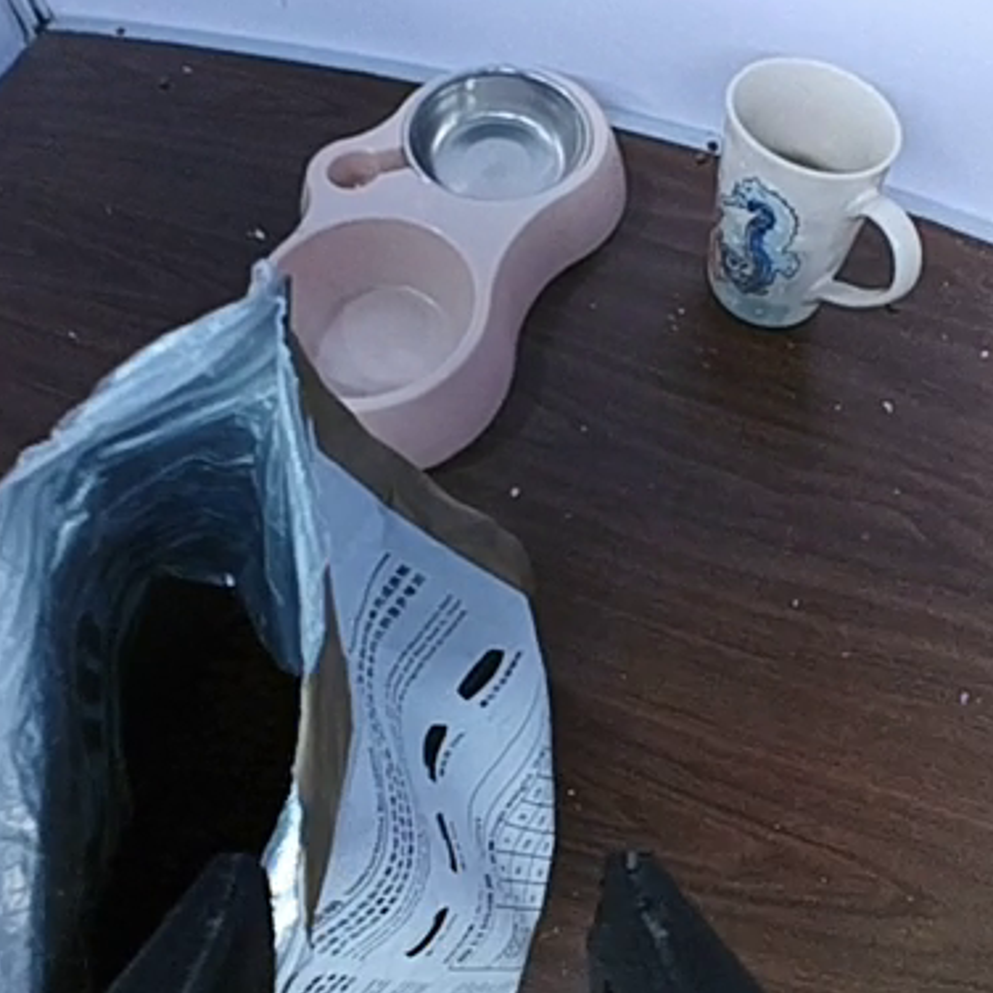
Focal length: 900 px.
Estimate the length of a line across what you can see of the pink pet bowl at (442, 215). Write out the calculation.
Actual size ≈ 16.3 cm
Opposite edges: (315, 159), (535, 299)
Size in the image = sqrt((535 - 315)^2 + (299 - 159)^2) = 261 px
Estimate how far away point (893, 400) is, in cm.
47.4
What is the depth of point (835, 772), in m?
0.379
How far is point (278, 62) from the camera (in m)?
0.684
